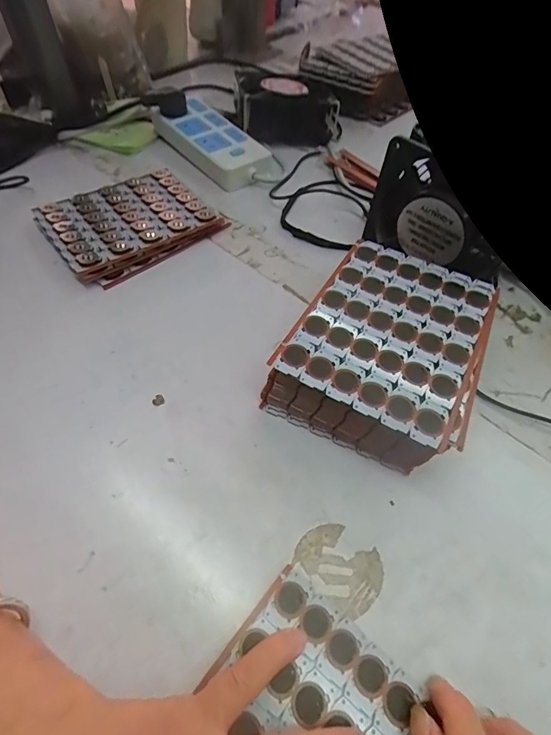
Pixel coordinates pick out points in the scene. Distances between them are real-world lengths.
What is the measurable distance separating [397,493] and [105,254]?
1.036 feet

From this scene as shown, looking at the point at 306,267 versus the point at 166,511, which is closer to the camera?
the point at 166,511

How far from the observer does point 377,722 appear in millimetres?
203

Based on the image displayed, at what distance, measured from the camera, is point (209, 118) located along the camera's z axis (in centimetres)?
48.9

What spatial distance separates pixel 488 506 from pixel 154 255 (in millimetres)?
346

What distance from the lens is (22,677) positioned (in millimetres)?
172

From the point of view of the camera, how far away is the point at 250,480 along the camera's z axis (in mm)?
272

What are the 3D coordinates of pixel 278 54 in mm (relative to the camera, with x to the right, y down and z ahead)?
(6, -553, 711)

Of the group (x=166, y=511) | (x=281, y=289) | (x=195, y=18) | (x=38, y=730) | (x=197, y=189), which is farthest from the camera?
(x=195, y=18)

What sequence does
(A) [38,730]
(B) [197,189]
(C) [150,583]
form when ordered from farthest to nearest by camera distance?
(B) [197,189]
(C) [150,583]
(A) [38,730]

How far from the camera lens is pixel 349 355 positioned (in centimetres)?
26.4

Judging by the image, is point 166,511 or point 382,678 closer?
point 382,678

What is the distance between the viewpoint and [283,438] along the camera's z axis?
0.292 m

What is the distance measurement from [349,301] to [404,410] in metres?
0.092

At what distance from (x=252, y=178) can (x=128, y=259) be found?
0.608 ft

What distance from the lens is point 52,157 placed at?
1.598ft

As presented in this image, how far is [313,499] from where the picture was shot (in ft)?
0.883

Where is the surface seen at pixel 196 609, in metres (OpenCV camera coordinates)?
(-0.045, 0.137, 0.228)

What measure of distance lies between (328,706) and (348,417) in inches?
6.06

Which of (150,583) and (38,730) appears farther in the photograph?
(150,583)

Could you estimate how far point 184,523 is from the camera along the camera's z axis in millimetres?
254

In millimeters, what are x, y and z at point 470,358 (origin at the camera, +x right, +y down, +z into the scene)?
(130, -6, 268)

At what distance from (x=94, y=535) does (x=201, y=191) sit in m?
0.371
